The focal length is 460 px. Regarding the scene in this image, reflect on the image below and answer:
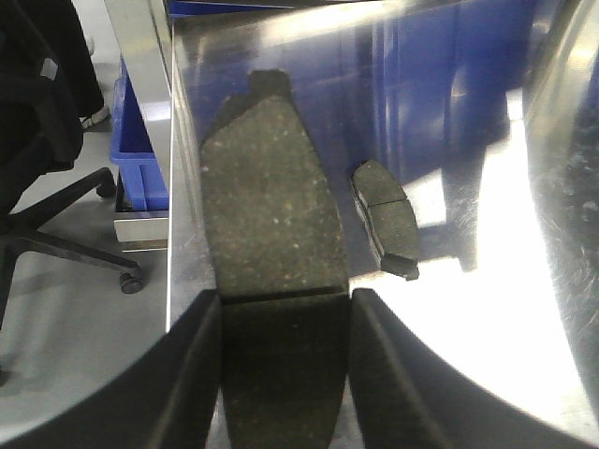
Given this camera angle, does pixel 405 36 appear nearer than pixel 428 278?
No

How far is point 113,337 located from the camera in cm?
113.0

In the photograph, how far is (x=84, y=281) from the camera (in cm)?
123.0

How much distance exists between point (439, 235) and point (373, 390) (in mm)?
273

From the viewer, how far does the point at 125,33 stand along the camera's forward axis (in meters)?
0.56

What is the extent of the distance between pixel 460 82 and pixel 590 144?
0.13m

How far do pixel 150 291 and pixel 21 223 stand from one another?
13.82 inches

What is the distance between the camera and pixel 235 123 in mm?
115

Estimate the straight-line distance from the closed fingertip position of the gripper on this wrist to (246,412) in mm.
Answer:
33

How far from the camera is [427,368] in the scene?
82mm

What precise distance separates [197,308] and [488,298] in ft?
0.87

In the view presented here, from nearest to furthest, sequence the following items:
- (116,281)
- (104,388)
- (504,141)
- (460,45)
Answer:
(104,388) → (504,141) → (460,45) → (116,281)

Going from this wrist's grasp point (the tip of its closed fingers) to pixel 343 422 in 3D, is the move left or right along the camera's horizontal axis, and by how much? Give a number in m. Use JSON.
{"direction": "right", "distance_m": 0.035}

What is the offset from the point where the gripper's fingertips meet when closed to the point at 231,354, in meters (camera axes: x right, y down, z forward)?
(-0.014, 0.008, -0.003)

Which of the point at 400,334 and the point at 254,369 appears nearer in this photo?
the point at 400,334

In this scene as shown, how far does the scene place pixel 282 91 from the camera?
0.12 m

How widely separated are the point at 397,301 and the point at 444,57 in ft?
1.02

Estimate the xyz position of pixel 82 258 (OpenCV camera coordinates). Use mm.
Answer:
(-499, 135, 1145)

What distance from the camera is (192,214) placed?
0.37 m

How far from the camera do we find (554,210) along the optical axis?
36.5 cm

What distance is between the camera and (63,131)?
89.0 cm

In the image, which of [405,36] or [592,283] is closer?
[592,283]

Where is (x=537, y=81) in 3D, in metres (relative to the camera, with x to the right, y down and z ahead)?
(0.257, -0.125, 0.475)

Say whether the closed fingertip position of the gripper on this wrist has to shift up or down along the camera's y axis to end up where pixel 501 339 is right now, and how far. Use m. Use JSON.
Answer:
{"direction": "down", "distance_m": 0.057}

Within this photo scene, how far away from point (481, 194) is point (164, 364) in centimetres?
34.7

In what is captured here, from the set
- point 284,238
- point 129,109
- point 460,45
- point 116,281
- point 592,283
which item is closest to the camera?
point 284,238

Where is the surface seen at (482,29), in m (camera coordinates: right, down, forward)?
(0.229, -0.204, 0.543)
